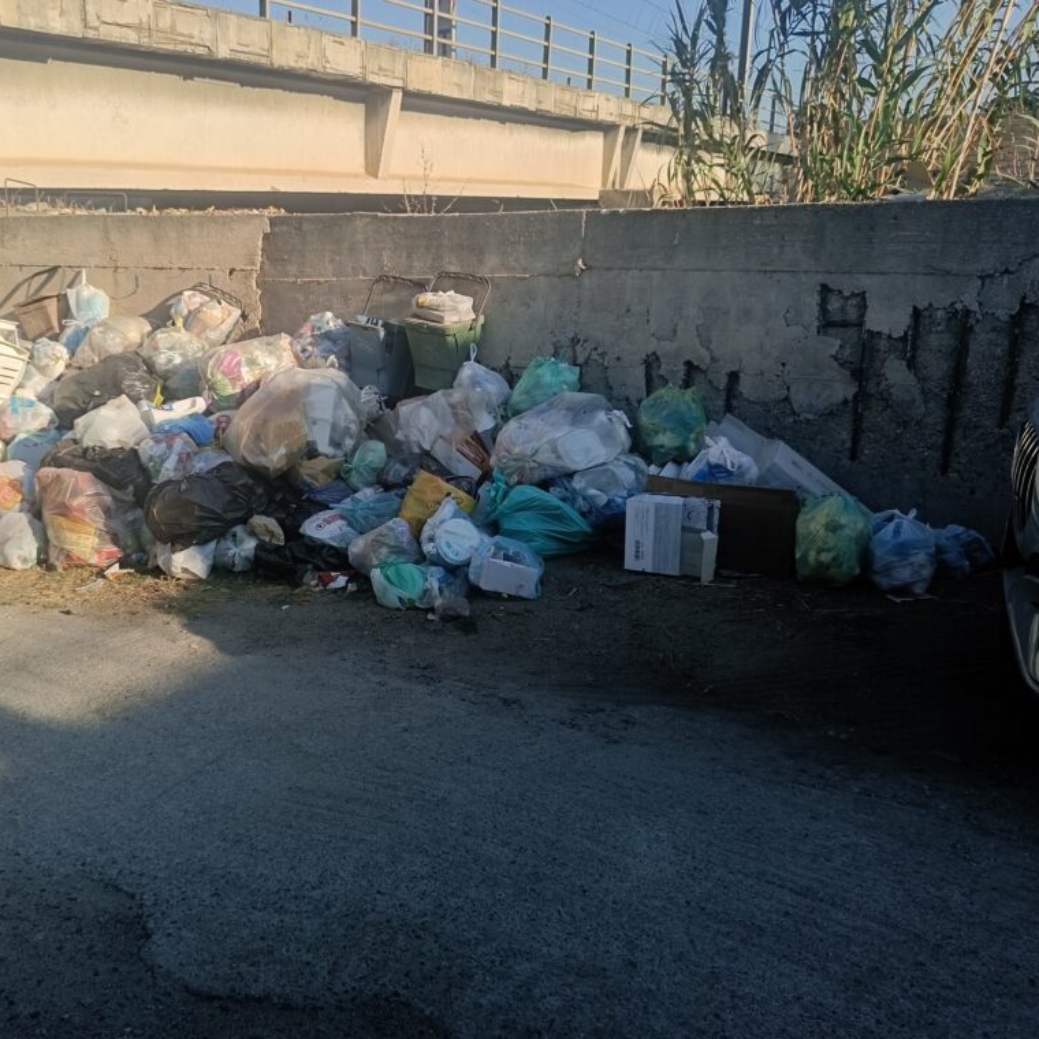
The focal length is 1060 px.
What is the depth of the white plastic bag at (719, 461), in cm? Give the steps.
Endpoints: (683, 467), (759, 473)
True size ≈ 39.0 cm
Size in the image = sqrt((759 - 683)^2 + (473 - 467)^2) = 76 px
Depth = focal length * true size / size in the image = 1060 * 39.0 / 76 = 543.9 cm
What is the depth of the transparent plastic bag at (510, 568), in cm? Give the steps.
Endpoints: (467, 569), (543, 569)
True size ≈ 35.1 cm
Size in the image = 543 - 467 = 76 px
Depth = focal length * true size / size in the image = 1060 * 35.1 / 76 = 489.6 cm
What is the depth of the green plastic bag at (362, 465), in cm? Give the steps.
Endpoints: (365, 439), (365, 488)
True size ≈ 27.5 cm
Size in the image = 488 - 439 = 49 px
Depth = focal length * true size / size in the image = 1060 * 27.5 / 49 = 594.9 cm
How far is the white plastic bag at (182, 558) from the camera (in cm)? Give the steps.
Endpoints: (155, 560), (215, 558)
True size ≈ 31.2 cm
Size in the image = sqrt((215 - 155)^2 + (560 - 558)^2) = 60 px
Depth = focal length * true size / size in the image = 1060 * 31.2 / 60 = 551.2 cm
